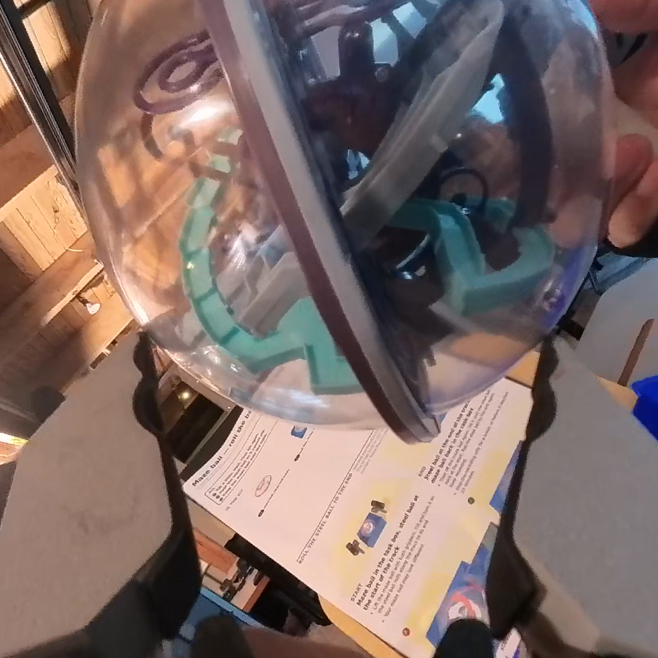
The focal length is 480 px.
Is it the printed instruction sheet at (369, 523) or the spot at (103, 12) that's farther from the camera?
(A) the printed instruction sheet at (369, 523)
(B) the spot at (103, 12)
A
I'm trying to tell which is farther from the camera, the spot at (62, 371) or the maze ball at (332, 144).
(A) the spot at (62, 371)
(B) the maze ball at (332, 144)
A
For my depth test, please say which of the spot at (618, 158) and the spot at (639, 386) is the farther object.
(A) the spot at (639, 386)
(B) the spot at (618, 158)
A
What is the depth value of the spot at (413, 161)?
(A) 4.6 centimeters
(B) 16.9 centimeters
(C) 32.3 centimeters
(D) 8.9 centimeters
D
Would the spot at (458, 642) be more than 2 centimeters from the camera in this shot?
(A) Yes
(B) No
A
